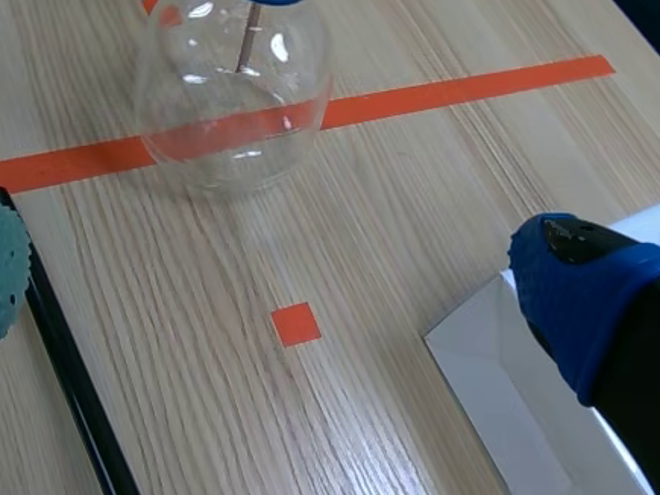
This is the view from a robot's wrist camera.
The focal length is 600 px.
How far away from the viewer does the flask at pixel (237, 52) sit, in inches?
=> 9.4 in.
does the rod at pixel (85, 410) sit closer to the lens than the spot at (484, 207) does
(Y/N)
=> Y.
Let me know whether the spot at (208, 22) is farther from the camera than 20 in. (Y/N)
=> N.
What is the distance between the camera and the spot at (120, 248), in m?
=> 0.282 m.
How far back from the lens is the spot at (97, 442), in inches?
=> 8.9 in.
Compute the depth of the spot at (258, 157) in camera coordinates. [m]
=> 0.278 m.
